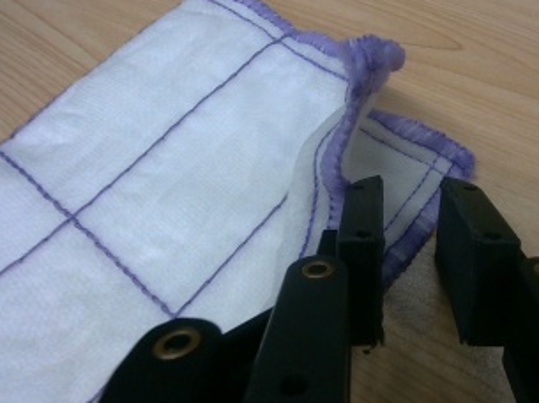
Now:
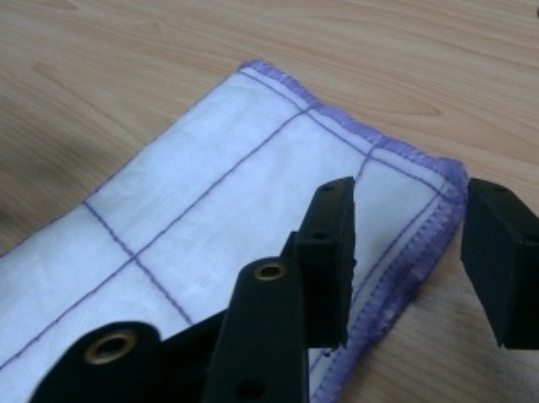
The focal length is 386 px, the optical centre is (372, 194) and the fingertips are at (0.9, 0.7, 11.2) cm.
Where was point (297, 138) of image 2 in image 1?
[271, 72]
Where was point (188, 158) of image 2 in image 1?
[136, 96]
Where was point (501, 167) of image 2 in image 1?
[532, 111]
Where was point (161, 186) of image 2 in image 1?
[104, 131]
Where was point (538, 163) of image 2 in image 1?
out of view
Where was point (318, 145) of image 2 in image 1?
[298, 79]
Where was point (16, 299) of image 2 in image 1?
out of view
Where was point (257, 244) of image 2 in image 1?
[227, 196]
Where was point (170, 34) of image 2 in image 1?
out of view
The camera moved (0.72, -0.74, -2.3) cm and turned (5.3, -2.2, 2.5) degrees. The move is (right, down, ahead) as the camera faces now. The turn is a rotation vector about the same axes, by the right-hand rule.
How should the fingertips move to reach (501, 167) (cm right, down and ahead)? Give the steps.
Same point in image 1: (532, 111)
Lens distortion: small
Corrected for the turn = (532, 111) rotated by (-5.3, 2.2, -2.5) degrees = (544, 139)
Parallax in x = 544 - 501 = 43 px
Pixels from centre = 544 - 372 = 172 px
Depth = (focal length * move right - pixels from centre * move ahead) / parallax = (386 * 0.72 - 172 * (-2.3)) / 43 = (277.92 - (-395.6)) / 43 = 673.52 / 43 = 15.7 cm
Right of the camera = (x - centre x) * depth / focal length = (501 - 372) * 15.7 / 386 = 5.2 cm
Down from the camera = (y - centre y) * depth / focal length = (167 - 194) * 15.7 / 386 = -1.1 cm
From the fingertips = (right, down, depth) - fingertips = (5.2, -1.1, 15.7) - (0.9, 0.7, 11.2) = (4.3, -1.8, 4.5) cm
Is that point where the fingertips would close? no
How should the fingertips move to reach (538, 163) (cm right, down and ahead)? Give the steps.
Same point in image 1: out of view, so can't triangulate
Depth by eye: about 15.9 cm
Right of the camera = (x - centre x) * depth / focal length = (538 - 372) * 15.9 / 386 = 6.8 cm
Down from the camera = (y - centre y) * depth / focal length = (163 - 194) * 15.9 / 386 = -1.3 cm
From the fingertips = (right, down, depth) - fingertips = (6.8, -1.3, 15.9) - (0.9, 0.7, 11.2) = (5.9, -2.0, 4.7) cm
Is that point where the fingertips would close? no
